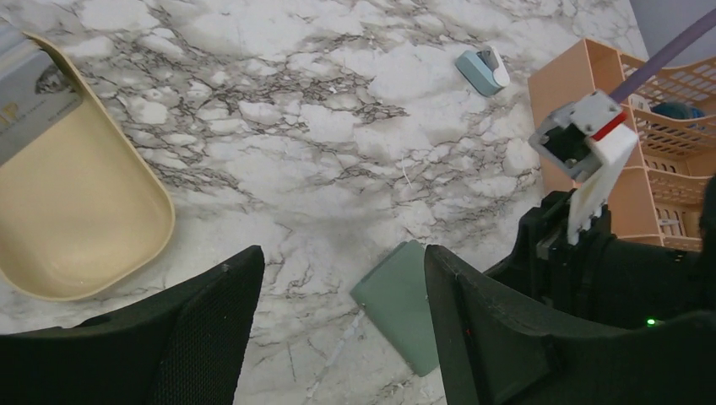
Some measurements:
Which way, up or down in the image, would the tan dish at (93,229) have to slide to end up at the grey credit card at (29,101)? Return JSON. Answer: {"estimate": "up"}
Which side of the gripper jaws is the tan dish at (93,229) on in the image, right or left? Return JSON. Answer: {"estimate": "left"}
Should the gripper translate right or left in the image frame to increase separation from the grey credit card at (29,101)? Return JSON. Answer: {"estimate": "right"}
